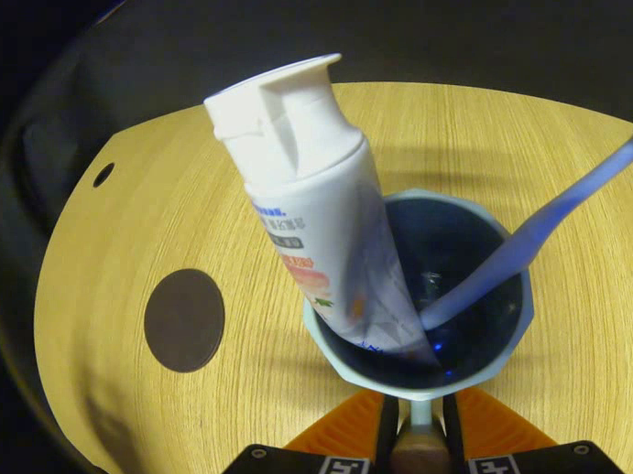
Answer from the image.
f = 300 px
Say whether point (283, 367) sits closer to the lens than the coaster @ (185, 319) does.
yes

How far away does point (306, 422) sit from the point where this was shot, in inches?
6.1 in

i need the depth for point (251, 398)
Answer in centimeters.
17.3 cm

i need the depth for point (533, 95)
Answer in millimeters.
243 mm

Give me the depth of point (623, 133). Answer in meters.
0.193 m

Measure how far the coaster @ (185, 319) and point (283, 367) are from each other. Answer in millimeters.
98 mm

